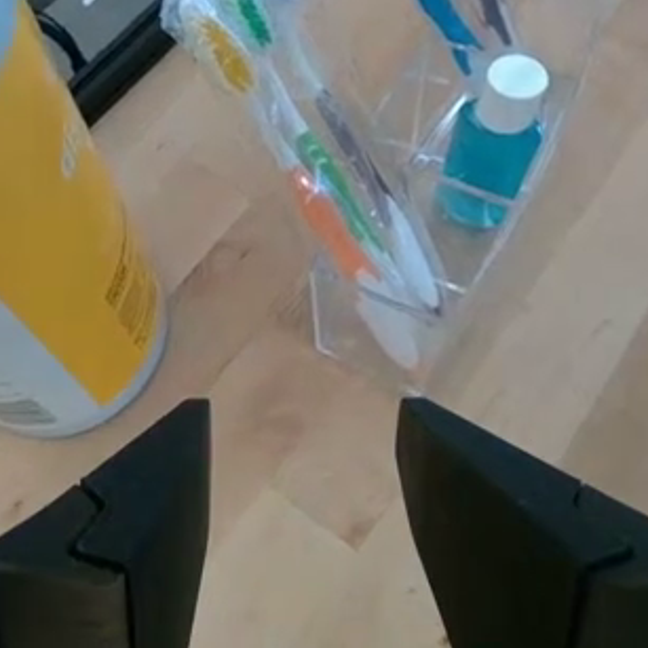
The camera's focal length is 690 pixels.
Question: Which horizontal direction must the small blue bottle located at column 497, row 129 itself travel to be centred in the picture?
Answer: Left

Question: Robot gripper fingers open to 2 cm: is the small blue bottle narrow enough to fit between them? Reply YES or NO.
Answer: NO

